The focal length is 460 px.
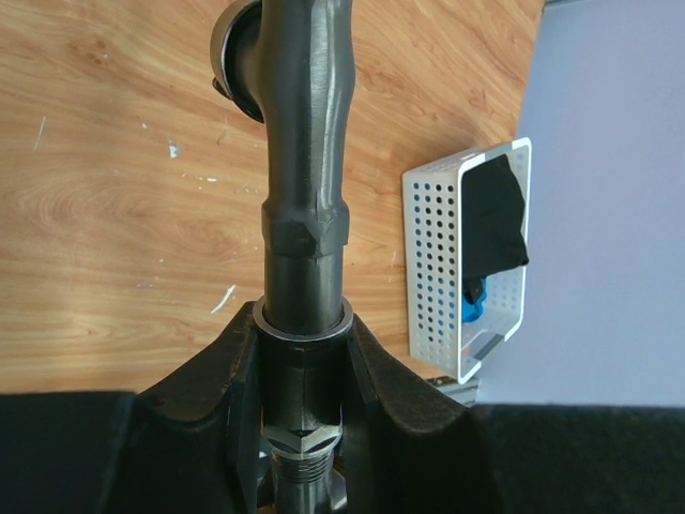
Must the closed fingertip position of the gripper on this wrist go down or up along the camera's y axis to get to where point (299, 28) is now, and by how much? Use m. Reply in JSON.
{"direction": "up", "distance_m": 0.065}

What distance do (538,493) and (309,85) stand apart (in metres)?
0.084

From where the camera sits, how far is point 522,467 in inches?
1.28

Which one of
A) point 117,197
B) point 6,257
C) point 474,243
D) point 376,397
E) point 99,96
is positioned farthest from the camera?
point 474,243

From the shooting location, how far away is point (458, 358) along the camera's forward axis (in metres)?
0.609

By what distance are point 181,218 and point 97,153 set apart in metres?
0.080

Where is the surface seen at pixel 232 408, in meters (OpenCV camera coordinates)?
(-0.018, 0.025, 0.074)

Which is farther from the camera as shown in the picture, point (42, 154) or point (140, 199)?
point (140, 199)

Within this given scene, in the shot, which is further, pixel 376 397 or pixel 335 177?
pixel 335 177

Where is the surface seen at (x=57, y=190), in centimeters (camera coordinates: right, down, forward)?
(-18.9, -4.4, 29.1)

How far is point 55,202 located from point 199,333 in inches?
6.32

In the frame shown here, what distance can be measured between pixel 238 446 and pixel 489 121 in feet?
2.460

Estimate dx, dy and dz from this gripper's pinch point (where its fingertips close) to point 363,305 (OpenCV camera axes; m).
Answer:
(0.037, 0.040, 0.422)

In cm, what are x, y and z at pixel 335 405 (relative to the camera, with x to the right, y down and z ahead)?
(-0.2, 4.0, 12.4)

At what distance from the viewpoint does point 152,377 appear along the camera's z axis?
14.47 inches

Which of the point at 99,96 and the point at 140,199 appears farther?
the point at 140,199

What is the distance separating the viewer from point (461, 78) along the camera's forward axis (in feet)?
2.149

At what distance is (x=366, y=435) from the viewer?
78 millimetres

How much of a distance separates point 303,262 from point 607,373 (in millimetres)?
807

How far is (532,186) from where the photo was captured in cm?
87.3

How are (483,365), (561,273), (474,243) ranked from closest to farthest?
(474,243)
(561,273)
(483,365)

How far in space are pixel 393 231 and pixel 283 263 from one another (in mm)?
489

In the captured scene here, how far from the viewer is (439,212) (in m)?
0.559

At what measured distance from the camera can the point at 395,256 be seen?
607mm

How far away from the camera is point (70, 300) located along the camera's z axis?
1.012 feet

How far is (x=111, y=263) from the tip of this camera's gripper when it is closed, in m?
0.238

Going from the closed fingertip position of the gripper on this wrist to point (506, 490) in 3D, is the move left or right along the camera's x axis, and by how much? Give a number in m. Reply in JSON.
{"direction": "right", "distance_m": 0.024}
